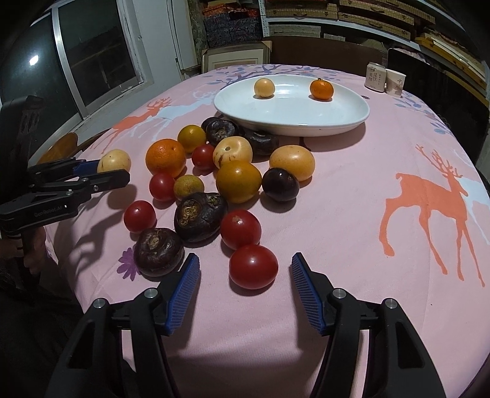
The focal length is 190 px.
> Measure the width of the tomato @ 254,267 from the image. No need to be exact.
3 cm
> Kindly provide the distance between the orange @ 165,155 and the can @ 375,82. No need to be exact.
59 cm
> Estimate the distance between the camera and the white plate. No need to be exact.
27 cm
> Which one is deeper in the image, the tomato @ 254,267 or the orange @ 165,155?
The orange
